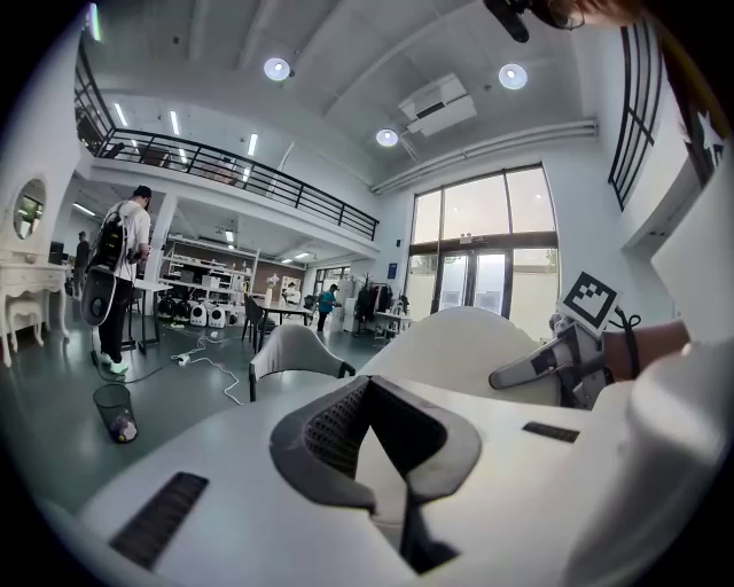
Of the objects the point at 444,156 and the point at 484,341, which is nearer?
the point at 484,341

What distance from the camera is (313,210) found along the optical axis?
13.625 feet

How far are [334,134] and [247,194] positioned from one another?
3268 mm

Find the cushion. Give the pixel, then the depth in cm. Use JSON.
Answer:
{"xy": [459, 343], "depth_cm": 23.7}

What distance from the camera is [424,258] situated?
4413 millimetres

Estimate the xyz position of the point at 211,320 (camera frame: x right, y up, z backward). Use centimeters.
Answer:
(-288.5, -50.3, -255.5)

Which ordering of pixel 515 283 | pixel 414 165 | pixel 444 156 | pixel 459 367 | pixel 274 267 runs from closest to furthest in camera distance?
pixel 459 367 < pixel 515 283 < pixel 444 156 < pixel 414 165 < pixel 274 267

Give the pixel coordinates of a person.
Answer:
(122, 287)

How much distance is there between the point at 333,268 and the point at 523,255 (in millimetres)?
5999

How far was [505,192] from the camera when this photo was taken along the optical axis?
2993 mm

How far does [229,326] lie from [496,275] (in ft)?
18.487

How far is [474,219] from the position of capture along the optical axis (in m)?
3.536

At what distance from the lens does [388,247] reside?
16.599ft

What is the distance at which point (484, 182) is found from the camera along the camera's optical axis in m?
3.389

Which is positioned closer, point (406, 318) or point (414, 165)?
point (406, 318)

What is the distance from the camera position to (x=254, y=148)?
3841 millimetres

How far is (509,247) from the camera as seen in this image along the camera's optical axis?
290.6cm

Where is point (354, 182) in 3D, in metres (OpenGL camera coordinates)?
(-0.396, 3.536, -4.974)

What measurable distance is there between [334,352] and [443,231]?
3863 millimetres

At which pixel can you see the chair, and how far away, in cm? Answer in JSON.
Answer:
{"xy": [297, 351], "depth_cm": 94.0}
